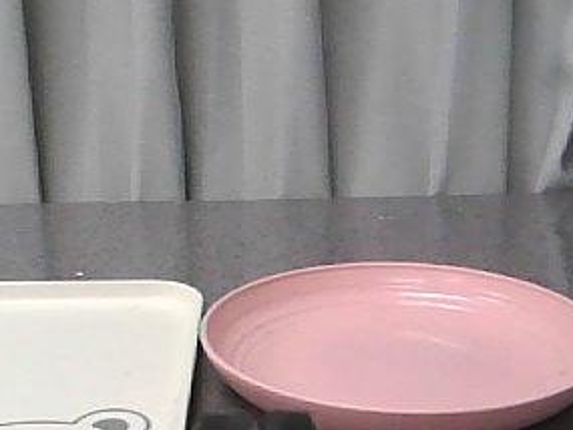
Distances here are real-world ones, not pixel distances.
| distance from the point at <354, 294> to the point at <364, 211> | 26.5 cm |
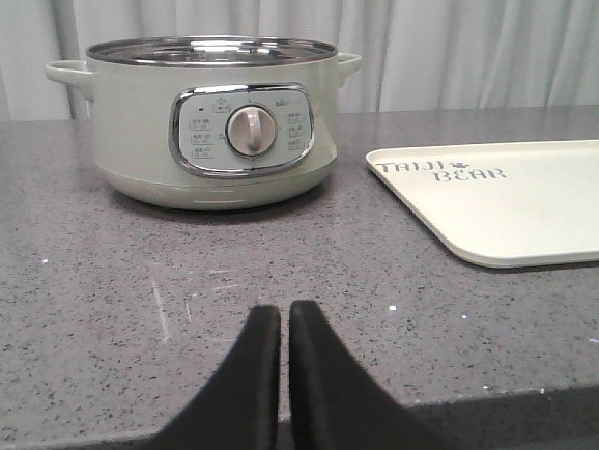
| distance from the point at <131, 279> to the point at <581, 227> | 36.9 cm |
